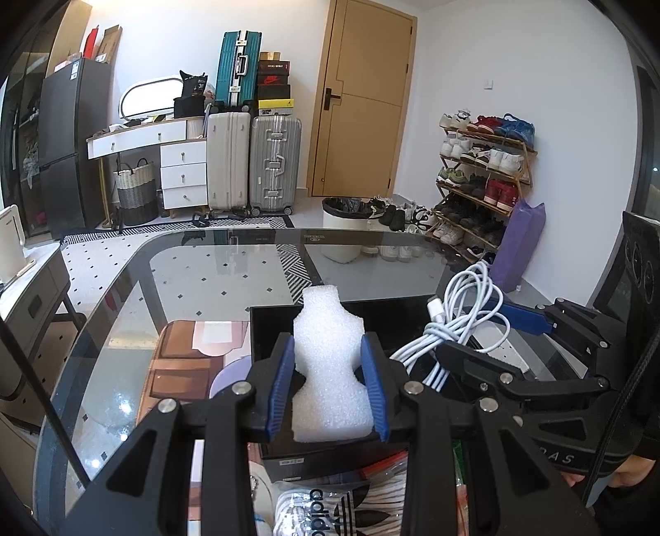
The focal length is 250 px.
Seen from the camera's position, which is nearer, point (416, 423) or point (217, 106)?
point (416, 423)

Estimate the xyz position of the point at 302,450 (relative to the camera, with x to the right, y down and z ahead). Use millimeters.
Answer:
(-11, 78, 92)

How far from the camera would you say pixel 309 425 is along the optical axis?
0.10m

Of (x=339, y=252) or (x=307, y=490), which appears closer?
(x=307, y=490)

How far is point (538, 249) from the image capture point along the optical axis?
104.0 cm

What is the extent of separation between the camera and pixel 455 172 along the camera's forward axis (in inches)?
53.34

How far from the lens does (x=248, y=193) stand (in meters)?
1.56

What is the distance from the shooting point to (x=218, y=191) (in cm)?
142.5

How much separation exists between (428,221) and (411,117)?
1100 mm

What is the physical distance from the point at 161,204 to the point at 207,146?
0.56 meters

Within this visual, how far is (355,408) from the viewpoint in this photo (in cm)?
10.0

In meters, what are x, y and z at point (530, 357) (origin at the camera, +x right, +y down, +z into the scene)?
(0.262, 0.108, 0.239)

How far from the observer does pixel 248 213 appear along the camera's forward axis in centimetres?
158.5

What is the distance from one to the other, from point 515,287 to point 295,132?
1606mm

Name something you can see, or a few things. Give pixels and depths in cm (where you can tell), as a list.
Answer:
- shoe rack (483, 182): 120.0 cm
- glass table (231, 268)
- cable (462, 318)
- open black box (396, 318): 20.9 cm

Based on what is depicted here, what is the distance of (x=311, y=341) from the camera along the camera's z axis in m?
0.13

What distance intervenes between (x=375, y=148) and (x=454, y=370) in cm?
228.8

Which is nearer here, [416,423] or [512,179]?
[416,423]
